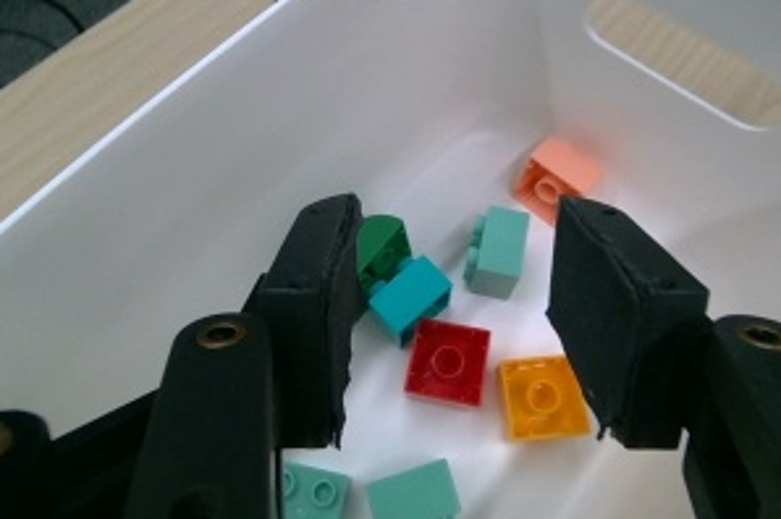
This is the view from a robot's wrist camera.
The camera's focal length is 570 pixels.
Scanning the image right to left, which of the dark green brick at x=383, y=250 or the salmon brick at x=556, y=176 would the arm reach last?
the dark green brick

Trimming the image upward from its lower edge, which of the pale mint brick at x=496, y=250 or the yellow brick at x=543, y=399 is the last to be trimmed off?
the pale mint brick

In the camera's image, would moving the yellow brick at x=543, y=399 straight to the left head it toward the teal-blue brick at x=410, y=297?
yes

